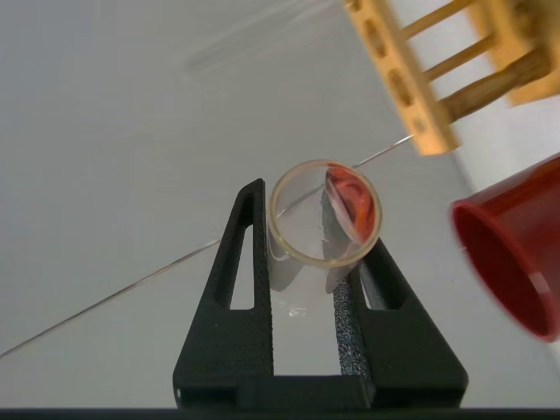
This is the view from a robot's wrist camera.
Q: Along the viewing direction, how far away is point (229, 83) (centimetres)? Format: JSON
A: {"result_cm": 40.7}
Q: Is it more than 20 cm from the camera to point (346, 152)? Format: JSON
A: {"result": true}
Q: How far is point (233, 139) from where the picture was taken (centimetres)? Format: JSON
A: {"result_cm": 41.6}
Q: Please report the distance between the lens and point (52, 292). (Unit: centimetres) Format: JSON
A: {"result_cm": 44.6}
Q: Between point (205, 76) and point (393, 69), which is nearer the lens? Format: JSON
A: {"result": "point (393, 69)"}
Q: Given 70 cm, is point (79, 346) nearer the camera than that? Format: JSON
A: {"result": true}
Q: how far is it point (346, 152) to point (233, 139)
(Unit: centimetres) Format: JSON
A: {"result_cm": 12.5}
